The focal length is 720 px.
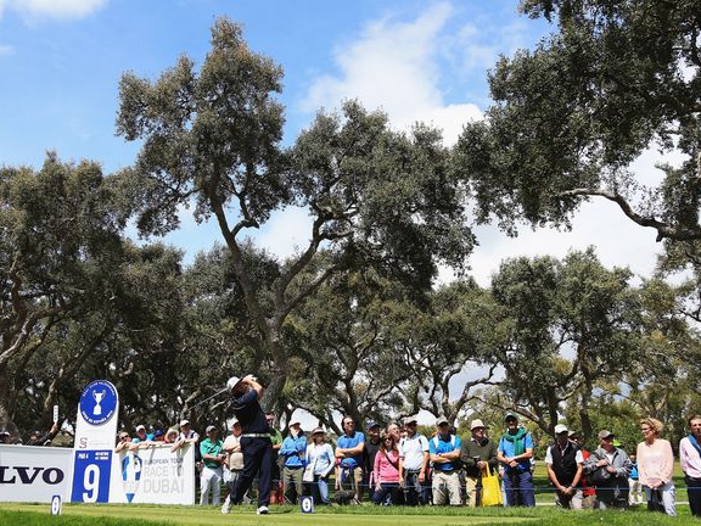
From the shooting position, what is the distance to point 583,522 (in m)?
8.13

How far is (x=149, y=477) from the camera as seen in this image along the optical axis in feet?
49.5

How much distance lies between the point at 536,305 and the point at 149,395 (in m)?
24.6

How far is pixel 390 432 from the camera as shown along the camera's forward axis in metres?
14.1

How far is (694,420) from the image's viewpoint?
994 cm

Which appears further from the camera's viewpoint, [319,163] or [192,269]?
[192,269]

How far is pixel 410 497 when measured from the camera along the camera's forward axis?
13.6 meters

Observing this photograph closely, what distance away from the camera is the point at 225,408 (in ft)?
150

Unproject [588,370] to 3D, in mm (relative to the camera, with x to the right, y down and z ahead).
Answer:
(12398, 5621, 38294)

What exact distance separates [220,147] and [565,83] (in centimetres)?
1149

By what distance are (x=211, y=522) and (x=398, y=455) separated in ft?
20.5

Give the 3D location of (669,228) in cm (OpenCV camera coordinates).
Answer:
(816, -89, 1886)

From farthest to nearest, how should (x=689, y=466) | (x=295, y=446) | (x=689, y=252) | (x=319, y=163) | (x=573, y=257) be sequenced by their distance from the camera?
(x=573, y=257) → (x=689, y=252) → (x=319, y=163) → (x=295, y=446) → (x=689, y=466)

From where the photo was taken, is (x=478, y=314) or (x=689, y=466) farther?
(x=478, y=314)

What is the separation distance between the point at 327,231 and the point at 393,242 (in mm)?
3000

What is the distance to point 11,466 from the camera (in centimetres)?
1417

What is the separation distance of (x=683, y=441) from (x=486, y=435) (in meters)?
3.52

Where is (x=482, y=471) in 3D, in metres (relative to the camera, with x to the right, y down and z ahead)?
(2.27, 3.60, 12.56)

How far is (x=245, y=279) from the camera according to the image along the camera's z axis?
24082mm

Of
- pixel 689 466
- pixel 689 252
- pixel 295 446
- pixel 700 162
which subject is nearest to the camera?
pixel 689 466

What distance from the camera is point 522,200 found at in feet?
64.0

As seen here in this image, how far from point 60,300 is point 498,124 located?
857 inches

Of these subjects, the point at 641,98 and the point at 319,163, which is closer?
the point at 641,98
